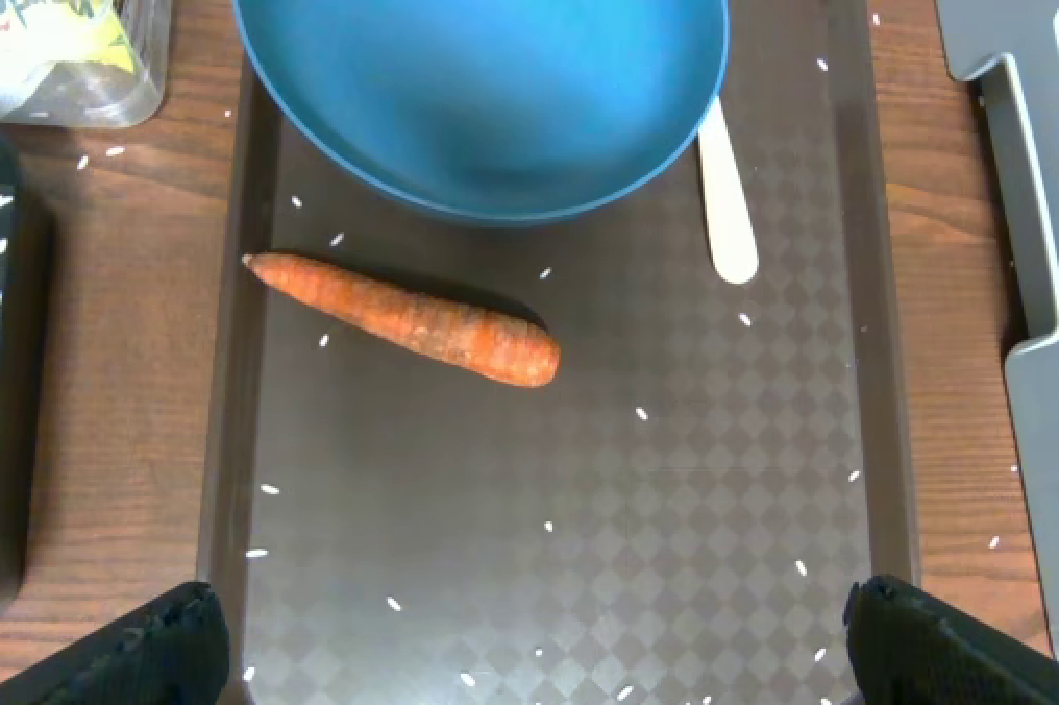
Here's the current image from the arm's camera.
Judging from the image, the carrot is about 131mm long.
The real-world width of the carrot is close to 21mm.
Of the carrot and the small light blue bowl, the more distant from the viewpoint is the small light blue bowl.
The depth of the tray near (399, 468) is 278mm.
